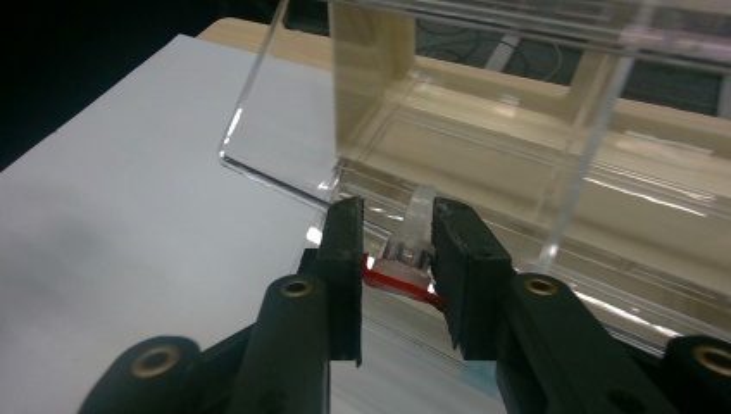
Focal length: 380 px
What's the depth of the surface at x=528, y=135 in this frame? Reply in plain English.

Along the camera's viewing axis, the surface at x=528, y=135 is 236mm out.

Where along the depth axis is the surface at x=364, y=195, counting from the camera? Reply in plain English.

As far as I can tell, the surface at x=364, y=195 is 244mm from the camera.

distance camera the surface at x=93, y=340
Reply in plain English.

In camera coordinates, the surface at x=93, y=340 has a depth of 332mm.

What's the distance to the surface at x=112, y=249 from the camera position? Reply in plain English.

Measured from the camera, the surface at x=112, y=249 is 387mm away.

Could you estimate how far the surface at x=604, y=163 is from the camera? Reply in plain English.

The range from the camera to the surface at x=604, y=163 is 220mm.

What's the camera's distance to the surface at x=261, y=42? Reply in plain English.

Measured from the camera, the surface at x=261, y=42 is 600mm away.

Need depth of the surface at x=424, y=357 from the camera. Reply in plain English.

The surface at x=424, y=357 appears at a camera distance of 292mm.

